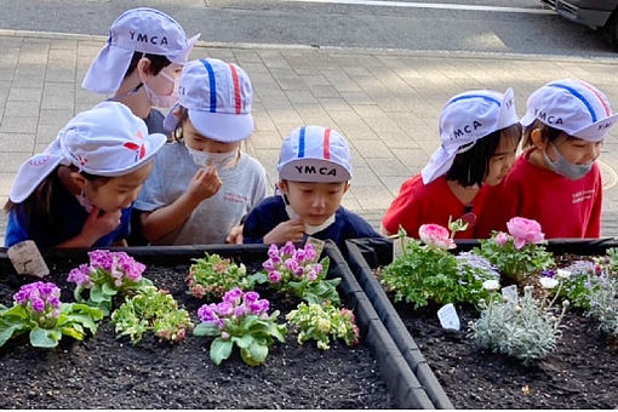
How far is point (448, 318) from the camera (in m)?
2.46
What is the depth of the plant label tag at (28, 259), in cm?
249.6
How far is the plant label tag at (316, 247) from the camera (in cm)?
264.8
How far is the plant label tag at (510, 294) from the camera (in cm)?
243.2
